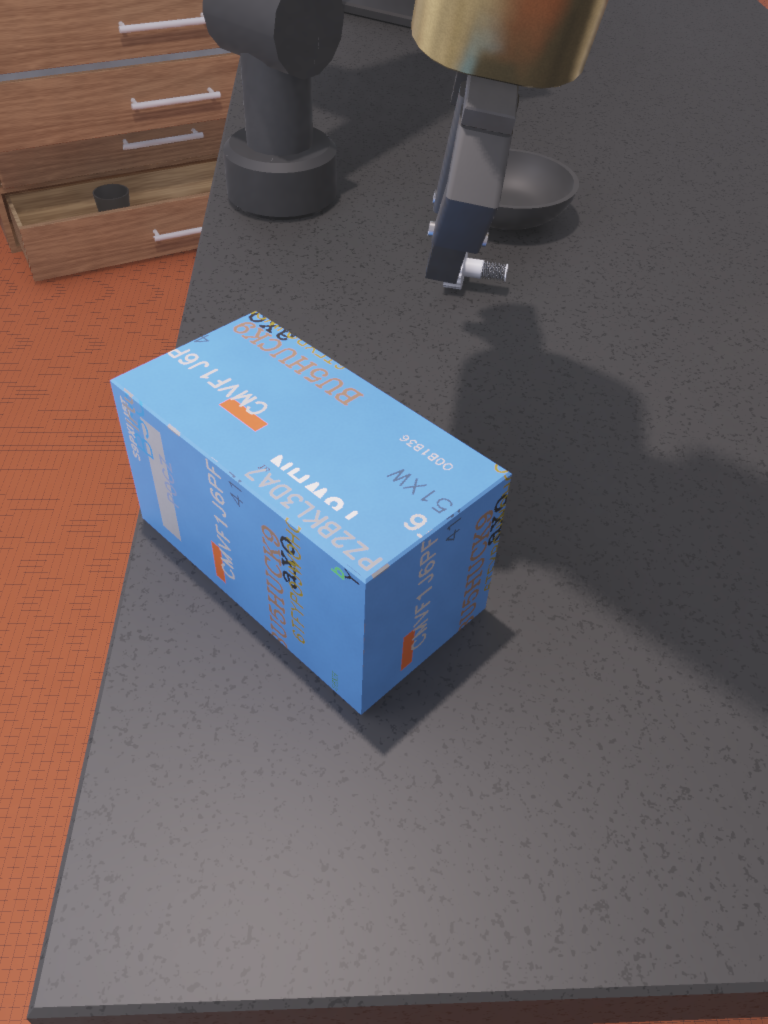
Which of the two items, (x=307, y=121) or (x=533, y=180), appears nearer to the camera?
(x=307, y=121)

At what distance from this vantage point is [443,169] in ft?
0.879

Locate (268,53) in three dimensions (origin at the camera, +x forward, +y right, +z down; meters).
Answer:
(0.452, -0.061, -0.243)

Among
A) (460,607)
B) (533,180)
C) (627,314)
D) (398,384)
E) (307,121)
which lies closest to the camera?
(460,607)

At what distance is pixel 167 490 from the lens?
30.6 centimetres

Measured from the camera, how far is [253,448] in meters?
0.270

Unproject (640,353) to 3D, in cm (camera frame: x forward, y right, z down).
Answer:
(43.5, 13.1, -8.1)

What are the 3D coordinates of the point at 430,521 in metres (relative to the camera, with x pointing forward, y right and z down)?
(0.250, 0.014, 0.003)

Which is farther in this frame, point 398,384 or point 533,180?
point 533,180

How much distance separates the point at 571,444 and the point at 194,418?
0.180 m

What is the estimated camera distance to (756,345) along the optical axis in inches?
17.49

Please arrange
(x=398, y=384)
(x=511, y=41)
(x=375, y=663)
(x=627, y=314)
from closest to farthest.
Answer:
(x=511, y=41)
(x=375, y=663)
(x=398, y=384)
(x=627, y=314)

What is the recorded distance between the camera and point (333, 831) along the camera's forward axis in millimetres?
255

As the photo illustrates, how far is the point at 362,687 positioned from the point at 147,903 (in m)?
0.086

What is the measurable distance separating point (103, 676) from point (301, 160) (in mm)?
338

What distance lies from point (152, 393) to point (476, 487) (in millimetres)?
114

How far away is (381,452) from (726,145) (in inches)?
19.74

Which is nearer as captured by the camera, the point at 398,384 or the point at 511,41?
the point at 511,41

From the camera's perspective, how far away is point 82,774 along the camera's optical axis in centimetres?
26.6

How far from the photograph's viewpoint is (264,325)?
1.043 feet

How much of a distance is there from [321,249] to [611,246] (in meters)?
0.174

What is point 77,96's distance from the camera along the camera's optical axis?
152.3cm

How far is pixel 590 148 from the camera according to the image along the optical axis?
61.2 cm
